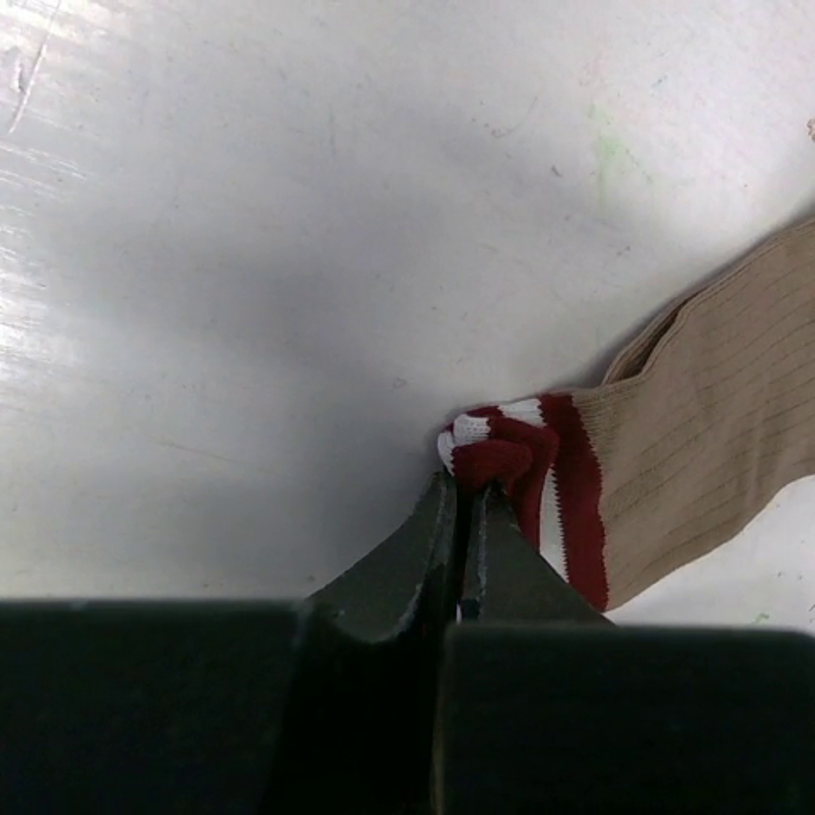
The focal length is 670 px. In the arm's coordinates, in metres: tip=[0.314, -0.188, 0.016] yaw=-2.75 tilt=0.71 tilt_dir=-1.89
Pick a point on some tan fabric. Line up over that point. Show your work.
Tan fabric: pixel (781, 374)
Where the gripper would land: (454, 474)
Error right in the image ~ 0.101 m
Error up in the image ~ 0.011 m
Image right, in the arm's axes = (cos(yaw), sin(yaw)) = (cos(-2.75), sin(-2.75)) = (-0.924, -0.382)
Image up, in the arm's axes = (-sin(yaw), cos(yaw)) = (0.382, -0.924)
Move = error right * image right + error up * image up = 0.101 * (-0.924, -0.382) + 0.011 * (0.382, -0.924) = (-0.089, -0.049) m
Goal = tip + move = (0.314, -0.188) + (-0.089, -0.049) = (0.225, -0.237) m
Length of the move = sqrt((-0.089)**2 + (-0.049)**2) = 0.102 m
Lined up before moving (within 0.02 m)? 0.102 >= 0.02, so no
